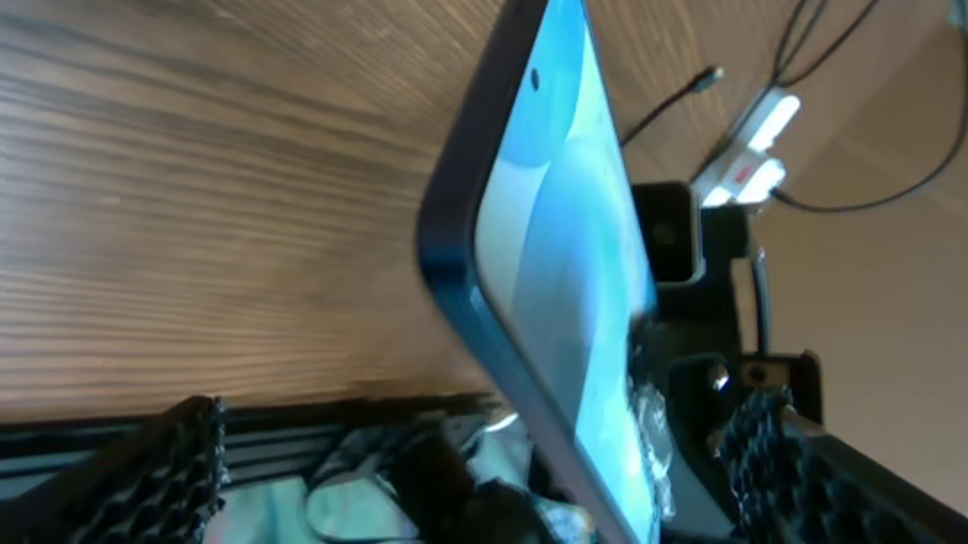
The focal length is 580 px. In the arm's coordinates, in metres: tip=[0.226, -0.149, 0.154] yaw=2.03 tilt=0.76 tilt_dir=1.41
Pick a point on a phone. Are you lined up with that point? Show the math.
Phone: at (530, 241)
Spot straight below the gripper: (136, 5)
Error right in the image ~ 0.017 m
Error up in the image ~ 0.030 m (measured in the arm's xy plane; from this camera angle, the point appears below the landing spot)
Image right, in the arm's axes = (cos(yaw), sin(yaw)) = (cos(2.03), sin(2.03)) = (-0.443, 0.896)
Image up, in the arm's axes = (-sin(yaw), cos(yaw)) = (-0.896, -0.443)
Move = error right * image right + error up * image up = 0.017 * (-0.443, 0.896) + 0.030 * (-0.896, -0.443) = (-0.034, 0.002) m
Goal = tip + move = (0.226, -0.149) + (-0.034, 0.002) = (0.192, -0.147) m
Length of the move = sqrt((-0.034)**2 + 0.002**2) = 0.034 m
Lined up (within 0.02 m)? 0.034 >= 0.02, so no
